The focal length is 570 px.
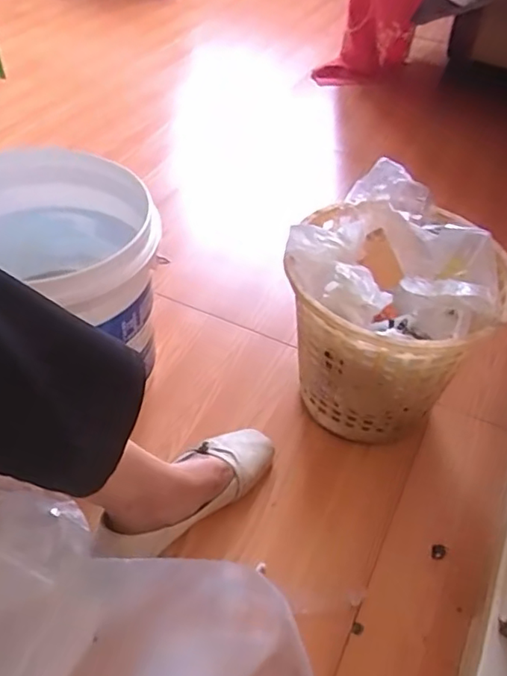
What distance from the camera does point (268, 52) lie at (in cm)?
170.9

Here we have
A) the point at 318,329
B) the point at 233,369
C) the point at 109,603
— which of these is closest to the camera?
the point at 109,603

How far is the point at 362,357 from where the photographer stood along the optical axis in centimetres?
60.6

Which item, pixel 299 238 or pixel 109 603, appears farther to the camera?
pixel 299 238

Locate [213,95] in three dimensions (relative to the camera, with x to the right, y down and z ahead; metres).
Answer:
(-0.122, -0.744, 1.816)

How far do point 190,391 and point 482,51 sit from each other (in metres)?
1.195

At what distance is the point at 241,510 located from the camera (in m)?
0.714

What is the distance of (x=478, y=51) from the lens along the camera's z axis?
56.76 inches

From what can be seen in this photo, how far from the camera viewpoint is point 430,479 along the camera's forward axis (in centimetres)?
71.2

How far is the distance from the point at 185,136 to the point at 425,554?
1613 millimetres

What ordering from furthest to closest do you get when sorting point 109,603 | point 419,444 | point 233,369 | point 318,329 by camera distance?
point 233,369, point 419,444, point 318,329, point 109,603

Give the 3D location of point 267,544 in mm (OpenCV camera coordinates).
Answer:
(18, 254, 690)

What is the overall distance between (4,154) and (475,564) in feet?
2.471

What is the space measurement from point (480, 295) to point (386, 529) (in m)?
0.301

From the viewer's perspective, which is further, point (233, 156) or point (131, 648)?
point (233, 156)

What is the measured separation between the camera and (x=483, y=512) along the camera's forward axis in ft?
2.200

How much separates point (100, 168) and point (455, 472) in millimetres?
585

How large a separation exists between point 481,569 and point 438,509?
0.085m

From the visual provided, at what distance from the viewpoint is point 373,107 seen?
1468 mm

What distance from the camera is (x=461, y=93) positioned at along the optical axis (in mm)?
1491

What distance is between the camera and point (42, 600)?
530mm

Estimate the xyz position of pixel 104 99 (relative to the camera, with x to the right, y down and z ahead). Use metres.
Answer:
(-0.361, -0.581, 1.453)

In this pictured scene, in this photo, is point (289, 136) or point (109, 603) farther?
point (289, 136)
